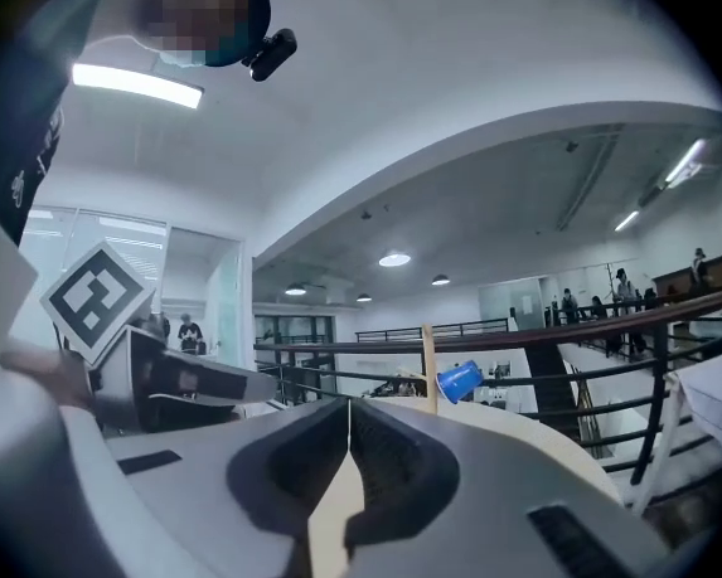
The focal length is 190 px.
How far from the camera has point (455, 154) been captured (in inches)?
42.71

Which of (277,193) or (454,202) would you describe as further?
(454,202)

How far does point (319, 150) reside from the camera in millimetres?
1815

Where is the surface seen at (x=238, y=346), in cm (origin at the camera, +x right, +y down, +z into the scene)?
(-145.4, 67.3, 195.7)

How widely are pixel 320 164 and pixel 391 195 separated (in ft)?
5.796

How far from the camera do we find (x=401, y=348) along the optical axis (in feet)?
3.486

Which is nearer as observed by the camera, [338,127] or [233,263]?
[338,127]

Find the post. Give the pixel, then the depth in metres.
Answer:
[430,363], 0.366 metres

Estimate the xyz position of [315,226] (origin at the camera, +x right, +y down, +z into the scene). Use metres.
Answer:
(-0.454, -0.642, 1.865)

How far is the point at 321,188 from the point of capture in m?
1.652

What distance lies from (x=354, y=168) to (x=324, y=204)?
39.6 centimetres

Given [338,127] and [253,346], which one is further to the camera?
[253,346]

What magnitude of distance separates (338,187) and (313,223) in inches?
18.33

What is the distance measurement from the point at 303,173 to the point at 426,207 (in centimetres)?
254.6

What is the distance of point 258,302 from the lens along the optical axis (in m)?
4.709

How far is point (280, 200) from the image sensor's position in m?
2.168

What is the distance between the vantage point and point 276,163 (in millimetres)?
2441

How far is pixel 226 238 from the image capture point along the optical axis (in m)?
2.067
